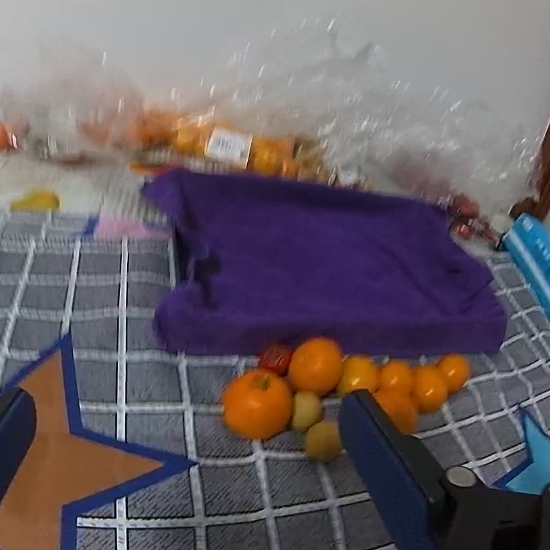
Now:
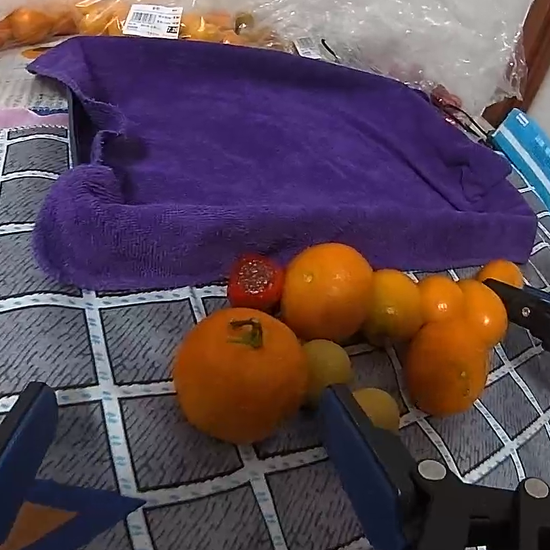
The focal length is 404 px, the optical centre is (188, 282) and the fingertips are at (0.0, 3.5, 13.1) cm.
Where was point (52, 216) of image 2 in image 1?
[164, 312]
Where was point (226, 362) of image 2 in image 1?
[250, 396]
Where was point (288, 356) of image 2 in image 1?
[282, 400]
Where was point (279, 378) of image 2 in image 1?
[276, 411]
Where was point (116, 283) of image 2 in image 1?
[197, 350]
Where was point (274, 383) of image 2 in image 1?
[272, 409]
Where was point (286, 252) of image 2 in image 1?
[296, 341]
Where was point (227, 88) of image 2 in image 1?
[278, 212]
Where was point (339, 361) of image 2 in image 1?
[312, 406]
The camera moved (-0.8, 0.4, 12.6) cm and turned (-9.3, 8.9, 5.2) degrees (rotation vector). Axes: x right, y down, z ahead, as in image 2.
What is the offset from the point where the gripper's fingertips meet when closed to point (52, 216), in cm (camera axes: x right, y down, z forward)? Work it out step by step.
Match in image 1: (164, 312)
Lens distortion: too large to triangulate
Estimated depth ≈ 13.9 cm
Right of the camera ≈ -4.9 cm
Down from the camera ≈ -2.4 cm
Offset = (right, down, depth) − fingertips = (-4.9, -2.4, 13.9) − (0.0, 3.5, 13.1) = (-4.9, -5.9, 0.8) cm
Would the fingertips close on that exact spot? no
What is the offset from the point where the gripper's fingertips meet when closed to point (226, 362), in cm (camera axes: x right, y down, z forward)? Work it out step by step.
Match in image 1: (250, 396)
Lens distortion: too large to triangulate
Estimated depth ≈ 11.2 cm
Right of the camera = (x − centre x) × depth ÷ focal length = (226 − 188) × 11.2 ÷ 404 = 1.1 cm
Down from the camera = (y − centre y) × depth ÷ focal length = (362 − 282) × 11.2 ÷ 404 = 2.2 cm
Offset = (right, down, depth) − fingertips = (1.1, 2.2, 11.2) − (0.0, 3.5, 13.1) = (1.1, -1.3, -1.9) cm
Would the fingertips close on that exact spot? maybe
